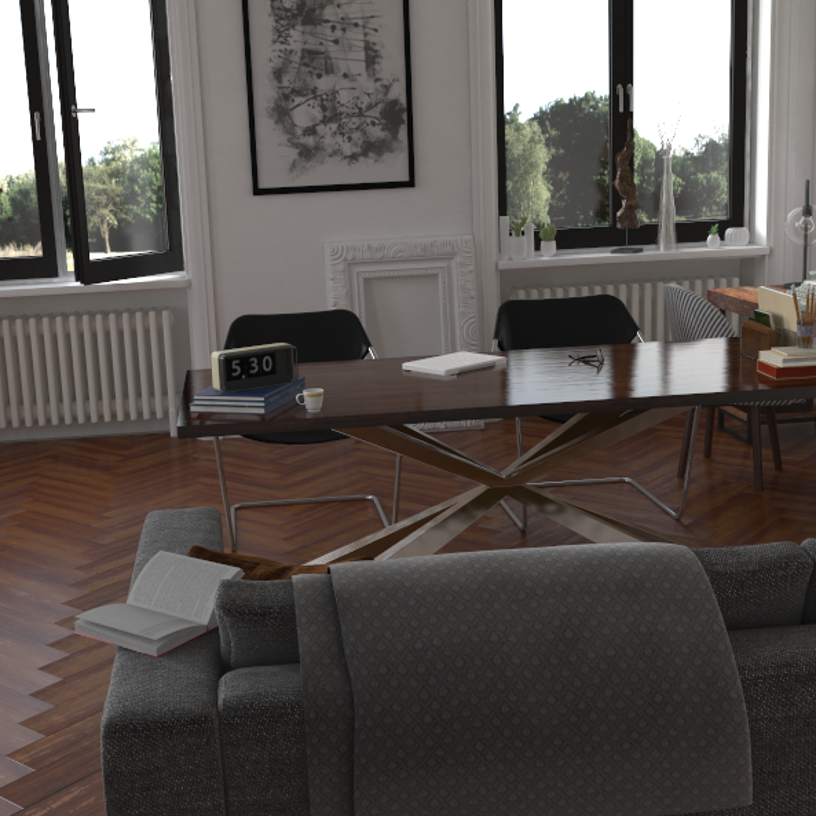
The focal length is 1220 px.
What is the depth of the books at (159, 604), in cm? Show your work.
Opposite edges: (75, 629), (242, 571)
True size ≈ 34.8 cm
Apparent size = sqrt((242 - 75)^2 + (629 - 571)^2) = 177 px
Depth = focal length * true size / apparent size = 1220 * 34.8 / 177 = 239.9 cm
